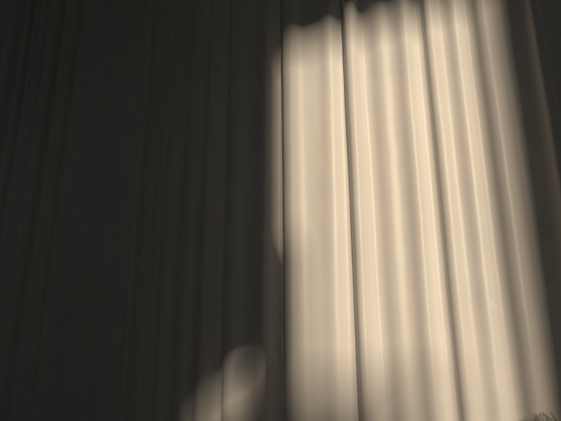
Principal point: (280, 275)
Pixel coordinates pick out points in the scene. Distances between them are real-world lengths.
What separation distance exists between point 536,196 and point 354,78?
1697 millimetres

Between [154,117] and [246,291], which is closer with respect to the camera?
[246,291]

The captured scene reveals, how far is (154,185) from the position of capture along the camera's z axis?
4.59 m

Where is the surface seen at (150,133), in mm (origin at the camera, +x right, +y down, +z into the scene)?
(-1304, -1430, 4847)

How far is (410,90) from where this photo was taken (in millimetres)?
3767

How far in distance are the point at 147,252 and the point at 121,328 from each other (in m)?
0.75

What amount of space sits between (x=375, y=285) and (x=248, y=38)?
2.71 metres

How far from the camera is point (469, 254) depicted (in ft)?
11.0

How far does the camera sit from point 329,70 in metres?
4.12

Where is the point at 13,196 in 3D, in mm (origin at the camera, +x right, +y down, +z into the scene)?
(-2979, -884, 5382)

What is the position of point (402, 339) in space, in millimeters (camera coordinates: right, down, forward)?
(860, 447, 3397)

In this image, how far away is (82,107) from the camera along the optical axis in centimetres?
531

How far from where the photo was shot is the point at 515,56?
3.56 meters

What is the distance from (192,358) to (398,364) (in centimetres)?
171

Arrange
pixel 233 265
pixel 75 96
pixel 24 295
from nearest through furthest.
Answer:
pixel 233 265 < pixel 24 295 < pixel 75 96

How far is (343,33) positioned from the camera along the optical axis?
13.8ft

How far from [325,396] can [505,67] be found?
9.09 ft

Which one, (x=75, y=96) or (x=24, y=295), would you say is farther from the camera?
(x=75, y=96)

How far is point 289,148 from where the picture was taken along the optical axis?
4059 mm

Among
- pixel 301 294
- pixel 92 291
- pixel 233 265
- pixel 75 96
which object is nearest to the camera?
pixel 301 294

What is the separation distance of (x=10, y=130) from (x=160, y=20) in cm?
219

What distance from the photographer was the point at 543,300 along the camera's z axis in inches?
124

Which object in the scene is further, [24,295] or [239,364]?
[24,295]
